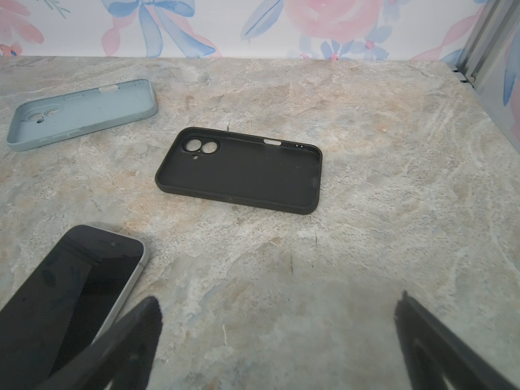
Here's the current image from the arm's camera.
**Question:** If the photo were mistakenly rotated 180 degrees and then flipped top-to-bottom, which side of centre would the silver-edged phone be on, right or left? Format: JSON
**Answer:** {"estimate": "right"}

**Question:** To look directly at the silver-edged phone, should a person sharing the camera's viewpoint turn right or left? Format: JSON
**Answer:** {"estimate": "left"}

